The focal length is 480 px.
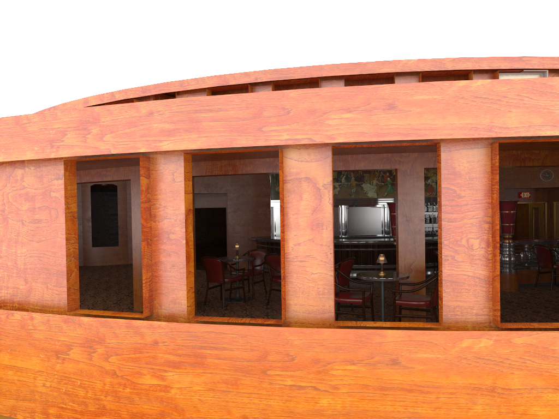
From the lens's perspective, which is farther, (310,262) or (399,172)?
(399,172)

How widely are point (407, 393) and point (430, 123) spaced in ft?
6.84

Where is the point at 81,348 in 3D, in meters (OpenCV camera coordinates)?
(-1.82, 1.21, 4.43)

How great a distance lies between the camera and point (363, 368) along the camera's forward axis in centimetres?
379

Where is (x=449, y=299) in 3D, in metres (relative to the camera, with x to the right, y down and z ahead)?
(1.37, 0.67, 3.90)

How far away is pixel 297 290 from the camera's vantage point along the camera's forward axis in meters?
4.09

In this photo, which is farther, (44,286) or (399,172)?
(399,172)

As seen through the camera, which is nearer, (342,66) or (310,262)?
(310,262)

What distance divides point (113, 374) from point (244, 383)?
124 centimetres

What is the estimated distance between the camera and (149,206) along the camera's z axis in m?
4.40

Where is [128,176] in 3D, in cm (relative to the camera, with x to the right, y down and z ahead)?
(-237, -62, 757)

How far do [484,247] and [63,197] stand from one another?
3.89 m

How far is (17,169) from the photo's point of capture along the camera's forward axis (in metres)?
4.99

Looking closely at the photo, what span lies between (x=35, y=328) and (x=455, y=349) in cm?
381

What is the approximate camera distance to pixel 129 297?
28.7 feet

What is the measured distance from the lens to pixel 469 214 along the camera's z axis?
3873mm

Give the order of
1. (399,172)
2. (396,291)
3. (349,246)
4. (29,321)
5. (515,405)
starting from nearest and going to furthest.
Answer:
(515,405), (29,321), (396,291), (399,172), (349,246)

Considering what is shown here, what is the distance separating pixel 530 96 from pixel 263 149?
2.08m

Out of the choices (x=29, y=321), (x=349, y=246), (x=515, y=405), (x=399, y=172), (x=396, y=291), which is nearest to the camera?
(x=515, y=405)

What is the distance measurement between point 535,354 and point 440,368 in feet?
2.34

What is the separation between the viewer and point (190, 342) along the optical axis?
161 inches

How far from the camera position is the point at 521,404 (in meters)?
3.66

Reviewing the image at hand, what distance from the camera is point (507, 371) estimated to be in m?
3.66
